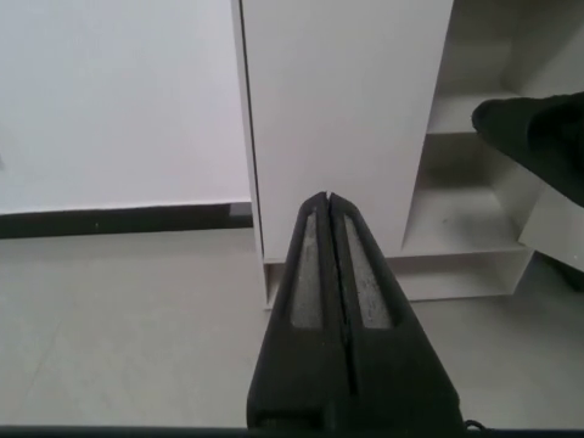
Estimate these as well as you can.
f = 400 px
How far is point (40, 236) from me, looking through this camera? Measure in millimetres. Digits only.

727

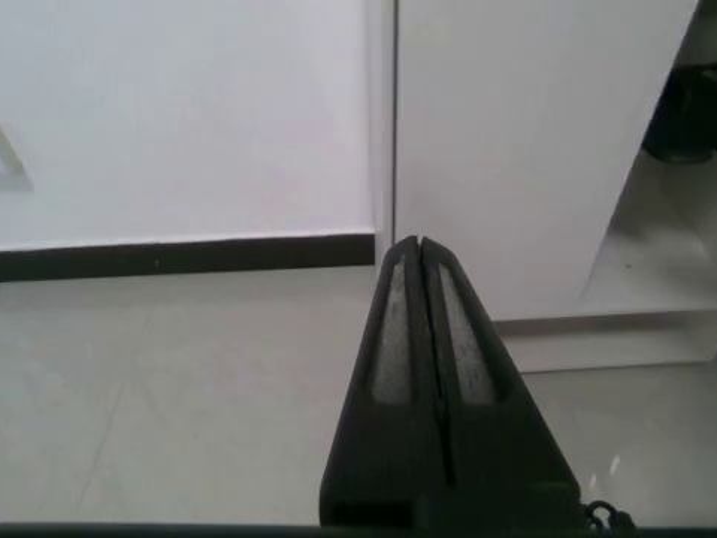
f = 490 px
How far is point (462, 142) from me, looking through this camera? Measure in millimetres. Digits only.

360

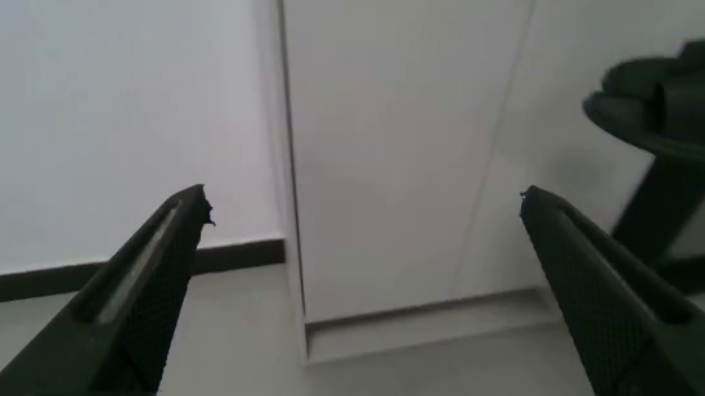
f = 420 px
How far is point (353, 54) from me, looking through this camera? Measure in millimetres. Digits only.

318

